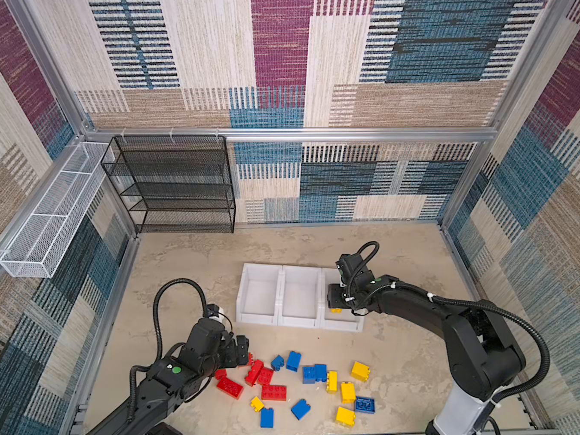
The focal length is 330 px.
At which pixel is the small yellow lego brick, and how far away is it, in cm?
(257, 405), 81.7 cm
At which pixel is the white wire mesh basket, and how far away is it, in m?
(38, 249), 0.713 m
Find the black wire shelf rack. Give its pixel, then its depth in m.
(165, 184), 1.113 m
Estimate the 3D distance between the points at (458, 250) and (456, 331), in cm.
82.4
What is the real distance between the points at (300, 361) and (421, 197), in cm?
74.3
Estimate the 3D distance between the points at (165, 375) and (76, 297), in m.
0.52
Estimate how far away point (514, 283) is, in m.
0.92
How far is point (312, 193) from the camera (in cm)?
117.0
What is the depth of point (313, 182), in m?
1.13
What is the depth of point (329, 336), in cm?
94.7
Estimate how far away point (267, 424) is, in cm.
79.8
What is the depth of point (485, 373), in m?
0.48
